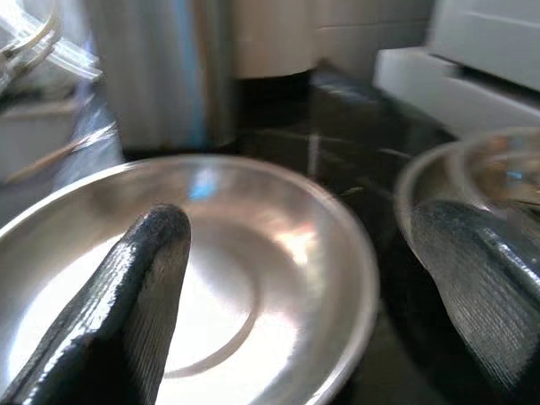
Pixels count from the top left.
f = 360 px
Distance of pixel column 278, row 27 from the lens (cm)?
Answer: 37.2 centimeters
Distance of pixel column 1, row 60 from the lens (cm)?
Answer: 31.5 centimeters
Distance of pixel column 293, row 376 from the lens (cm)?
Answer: 14.9 centimeters
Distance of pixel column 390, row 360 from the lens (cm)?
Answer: 16.5 centimeters
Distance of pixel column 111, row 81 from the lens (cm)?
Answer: 28.0 centimeters
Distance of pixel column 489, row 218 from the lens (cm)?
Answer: 7.8 centimeters
